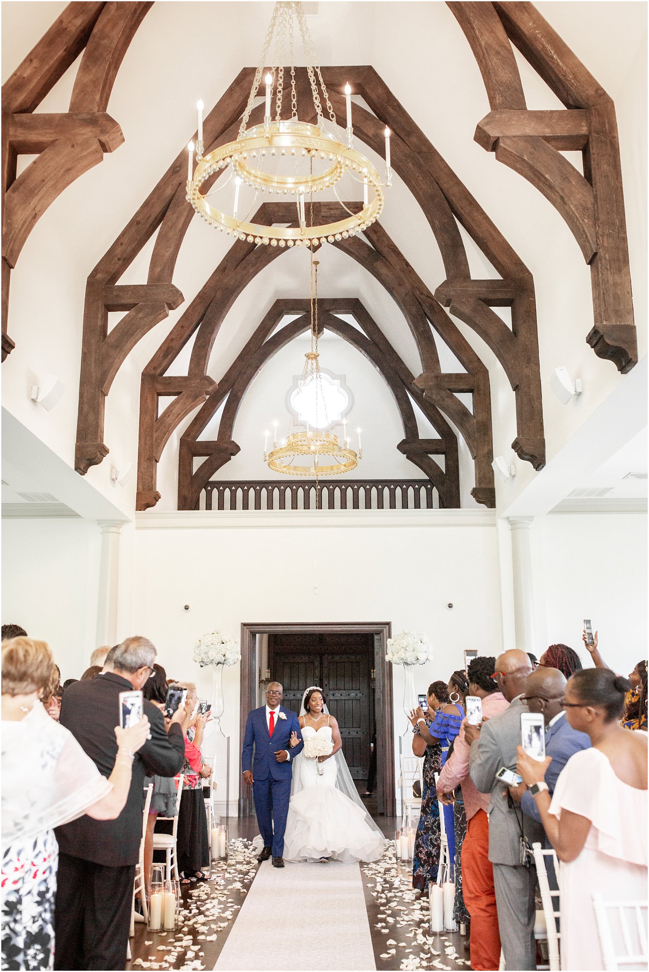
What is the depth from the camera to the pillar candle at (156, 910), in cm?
513.3
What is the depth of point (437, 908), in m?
5.133
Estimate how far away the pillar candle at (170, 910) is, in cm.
514.5
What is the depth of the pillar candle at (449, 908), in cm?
517.2
